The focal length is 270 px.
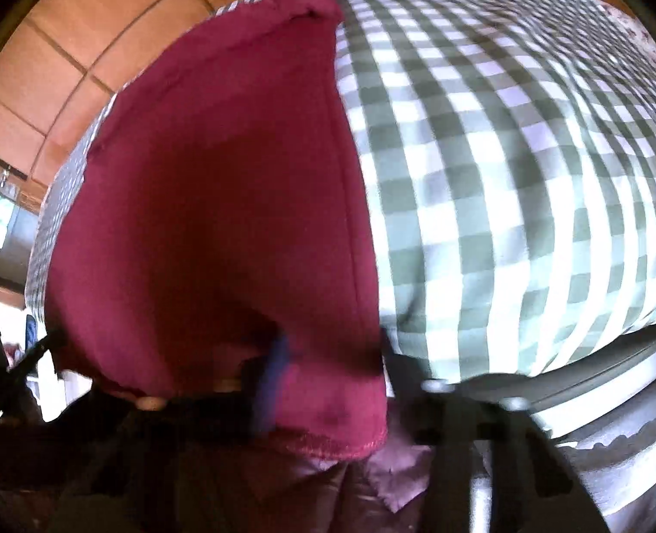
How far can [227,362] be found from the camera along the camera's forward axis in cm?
10.4

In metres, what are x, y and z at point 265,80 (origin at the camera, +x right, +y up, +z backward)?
(-0.034, 0.102, -0.115)

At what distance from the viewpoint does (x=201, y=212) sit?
11.0cm

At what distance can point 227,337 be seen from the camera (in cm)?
10.5

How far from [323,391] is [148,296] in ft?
0.322

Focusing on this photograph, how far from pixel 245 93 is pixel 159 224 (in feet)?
0.275

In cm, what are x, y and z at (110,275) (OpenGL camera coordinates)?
(-13.3, -0.5, -12.0)

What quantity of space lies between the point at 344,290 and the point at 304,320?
0.064 ft

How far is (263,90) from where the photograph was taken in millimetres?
114

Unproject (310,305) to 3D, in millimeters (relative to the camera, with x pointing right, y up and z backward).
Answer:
(-7, -15, -100)

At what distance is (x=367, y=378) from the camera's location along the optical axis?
0.325 feet

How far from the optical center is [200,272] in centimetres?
10.8

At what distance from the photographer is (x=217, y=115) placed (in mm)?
118

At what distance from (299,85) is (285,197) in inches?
2.53

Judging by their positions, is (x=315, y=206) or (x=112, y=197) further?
(x=112, y=197)

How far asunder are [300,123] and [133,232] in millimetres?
109

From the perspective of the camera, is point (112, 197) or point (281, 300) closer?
point (281, 300)

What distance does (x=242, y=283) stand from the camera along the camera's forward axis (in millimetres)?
104

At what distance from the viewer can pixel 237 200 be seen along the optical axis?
10.7 cm

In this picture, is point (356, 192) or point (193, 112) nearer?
point (356, 192)

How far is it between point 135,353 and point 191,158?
110 mm
